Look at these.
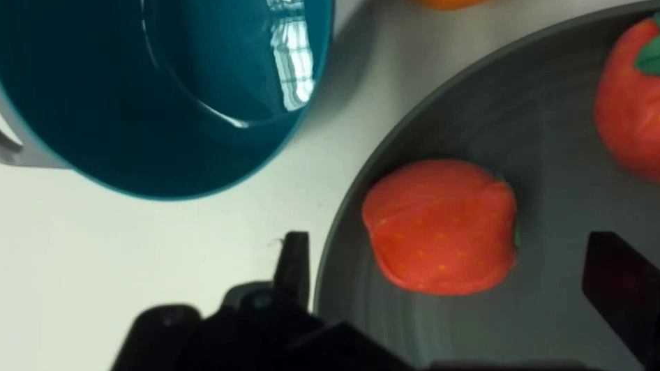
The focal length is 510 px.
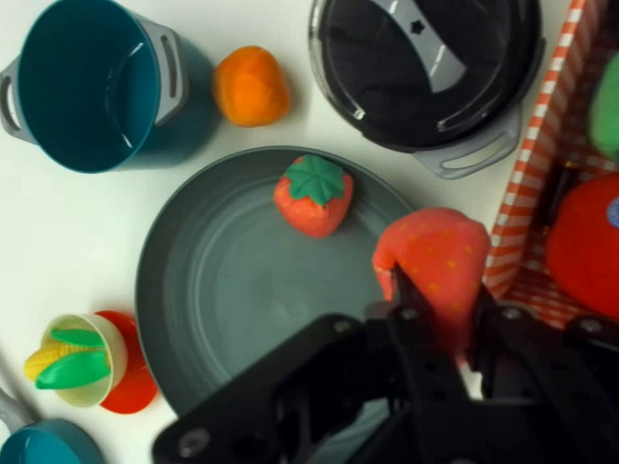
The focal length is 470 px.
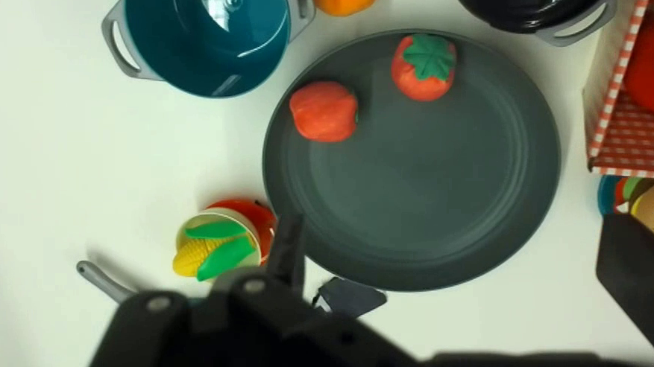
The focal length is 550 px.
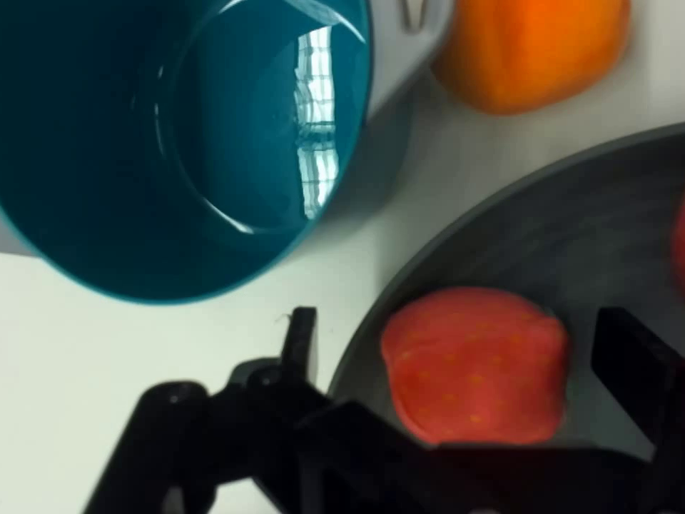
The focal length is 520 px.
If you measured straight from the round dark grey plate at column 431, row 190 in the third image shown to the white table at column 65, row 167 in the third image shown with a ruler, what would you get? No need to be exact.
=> 351mm.
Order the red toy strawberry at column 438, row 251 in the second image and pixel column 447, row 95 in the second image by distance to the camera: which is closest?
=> The red toy strawberry at column 438, row 251 in the second image.
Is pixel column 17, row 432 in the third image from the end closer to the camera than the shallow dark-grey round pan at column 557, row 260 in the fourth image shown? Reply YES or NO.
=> NO.
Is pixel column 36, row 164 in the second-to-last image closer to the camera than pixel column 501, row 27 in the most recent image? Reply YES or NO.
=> NO.
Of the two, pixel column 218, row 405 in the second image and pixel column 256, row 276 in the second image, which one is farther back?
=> Pixel column 256, row 276 in the second image.
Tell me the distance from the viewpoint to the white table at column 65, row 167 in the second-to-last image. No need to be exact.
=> 536mm.
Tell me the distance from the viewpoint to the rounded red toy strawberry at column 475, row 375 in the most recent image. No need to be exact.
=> 136mm.
